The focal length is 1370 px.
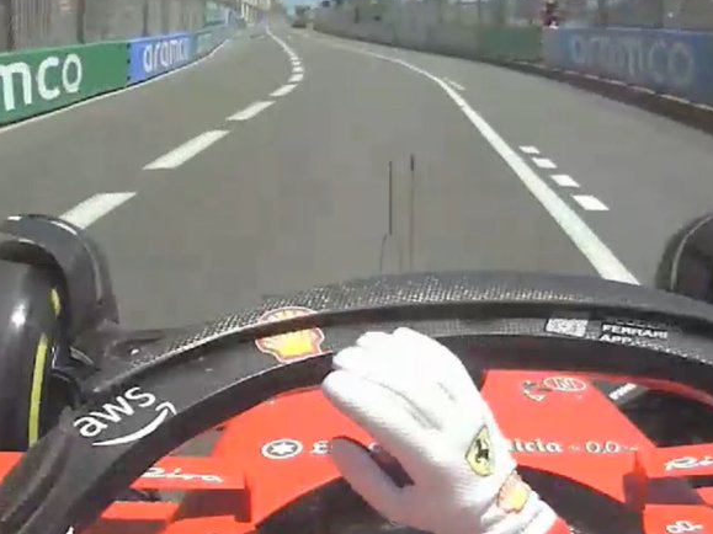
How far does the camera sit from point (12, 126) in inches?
686

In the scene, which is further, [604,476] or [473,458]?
[604,476]

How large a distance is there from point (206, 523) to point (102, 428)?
23.9 inches

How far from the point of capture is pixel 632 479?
2.25 metres

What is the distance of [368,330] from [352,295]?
58mm

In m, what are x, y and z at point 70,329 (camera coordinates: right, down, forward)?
(-0.64, 0.14, 3.06)

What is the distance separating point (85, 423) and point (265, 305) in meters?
0.26

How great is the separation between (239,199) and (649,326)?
8.12 metres

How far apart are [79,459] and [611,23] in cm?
2496

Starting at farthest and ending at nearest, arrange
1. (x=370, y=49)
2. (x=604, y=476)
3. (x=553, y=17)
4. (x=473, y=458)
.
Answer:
(x=370, y=49) → (x=553, y=17) → (x=604, y=476) → (x=473, y=458)

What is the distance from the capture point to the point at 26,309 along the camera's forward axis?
277 centimetres

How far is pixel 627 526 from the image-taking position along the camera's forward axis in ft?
6.85

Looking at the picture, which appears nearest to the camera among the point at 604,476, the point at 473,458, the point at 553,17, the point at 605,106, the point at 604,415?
the point at 473,458

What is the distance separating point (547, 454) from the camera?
2.32m

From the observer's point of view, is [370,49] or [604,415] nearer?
[604,415]

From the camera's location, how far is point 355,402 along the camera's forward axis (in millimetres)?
1415

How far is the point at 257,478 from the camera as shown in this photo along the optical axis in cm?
229

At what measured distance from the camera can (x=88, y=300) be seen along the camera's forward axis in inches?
123

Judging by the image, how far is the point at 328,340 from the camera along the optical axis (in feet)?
5.27

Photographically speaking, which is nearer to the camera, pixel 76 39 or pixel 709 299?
pixel 709 299

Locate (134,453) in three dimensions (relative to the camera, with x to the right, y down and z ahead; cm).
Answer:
(-26, 22, 160)

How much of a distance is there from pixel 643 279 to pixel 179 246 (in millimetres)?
2755

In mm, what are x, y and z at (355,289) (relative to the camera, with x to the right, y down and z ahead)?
(-2, 28, 1667)
